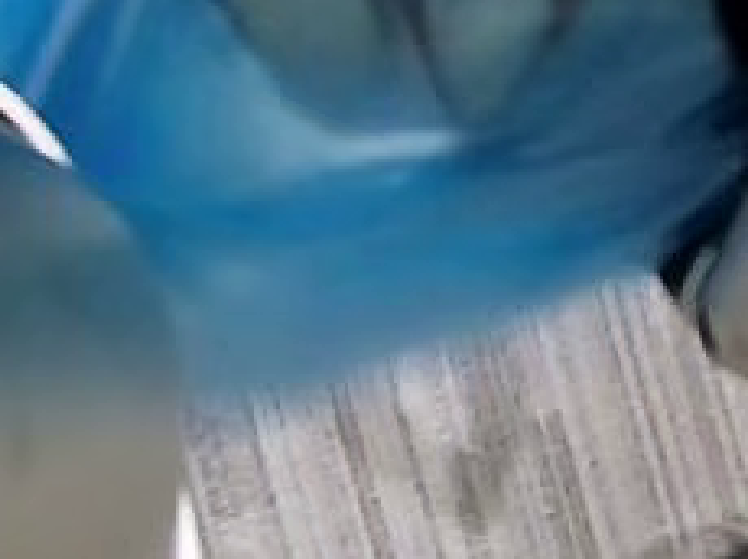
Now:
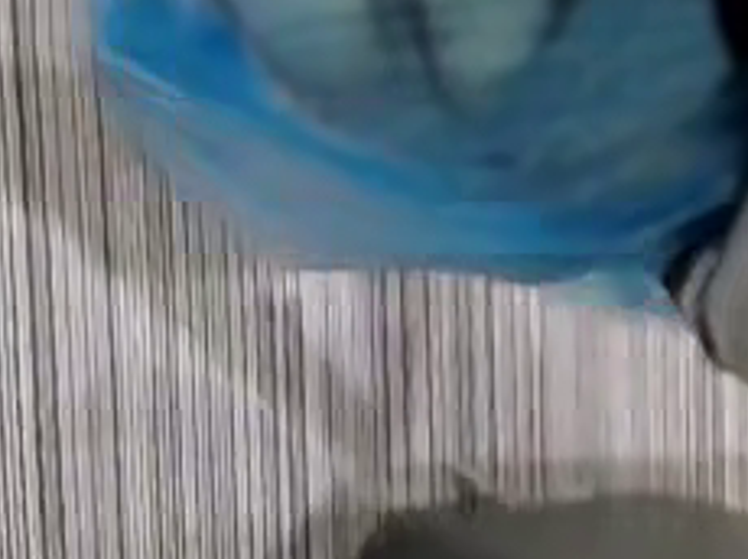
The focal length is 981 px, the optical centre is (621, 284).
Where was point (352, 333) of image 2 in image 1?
[608, 431]
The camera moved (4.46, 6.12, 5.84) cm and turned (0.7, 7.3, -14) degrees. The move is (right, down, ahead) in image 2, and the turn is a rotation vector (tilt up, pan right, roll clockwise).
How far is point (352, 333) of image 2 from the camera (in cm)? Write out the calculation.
Match in image 1: (608, 431)
Lens distortion: small
Without the rotation = (608, 431) rotated by (-0.7, -7.3, 14) degrees = (446, 422)
Parallax in x = 446 − 352 = 94 px
Pixels from centre = 446 − 621 = -175 px
Depth = (focal length × move right − pixels from centre × move ahead) ÷ parallax = (981 × 4.46 − (-175) × 5.84) ÷ 94 = (4375.26 − (-1022)) ÷ 94 = 5397.26 ÷ 94 = 57.4 cm
